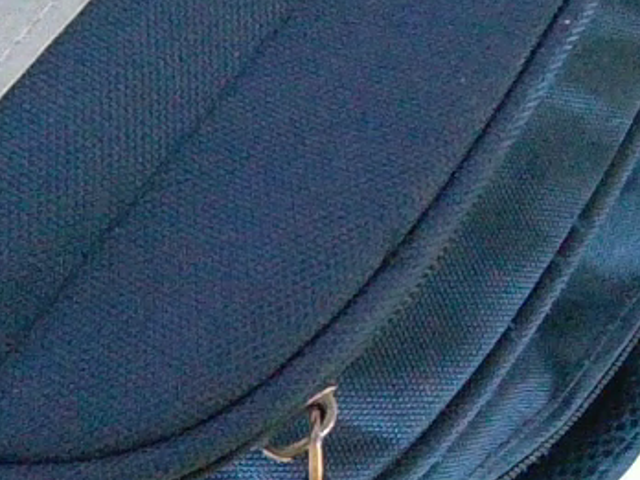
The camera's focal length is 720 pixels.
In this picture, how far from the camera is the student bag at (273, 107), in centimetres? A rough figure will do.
About 8 centimetres.
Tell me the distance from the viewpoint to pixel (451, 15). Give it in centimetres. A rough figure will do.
About 8 centimetres.
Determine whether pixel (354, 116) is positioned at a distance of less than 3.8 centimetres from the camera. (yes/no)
No.
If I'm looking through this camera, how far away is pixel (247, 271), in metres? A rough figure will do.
About 0.08 metres.
